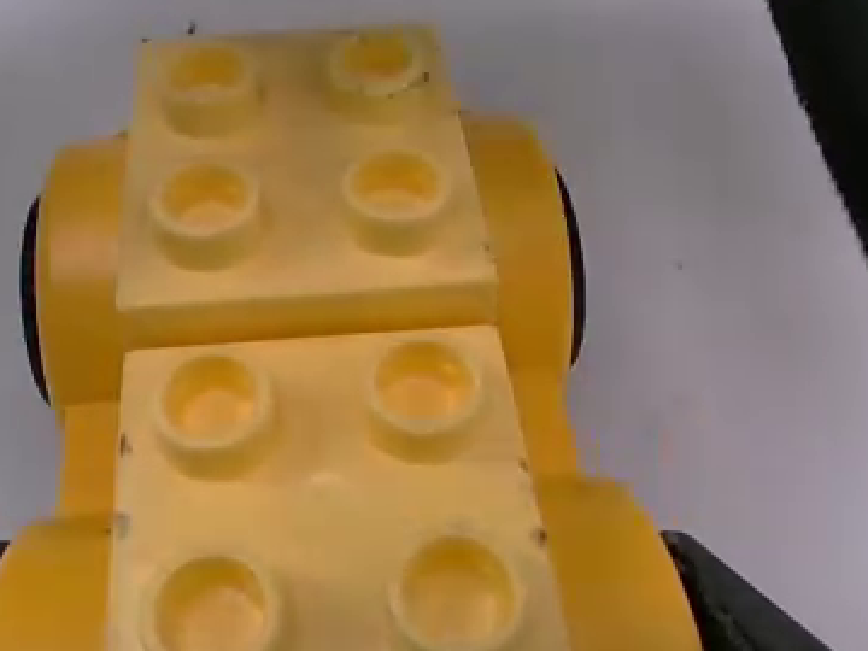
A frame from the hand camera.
Prompt: How far is the fingertip position from the block seen at (x=338, y=632)? No need to be exact.
Response: 3 cm

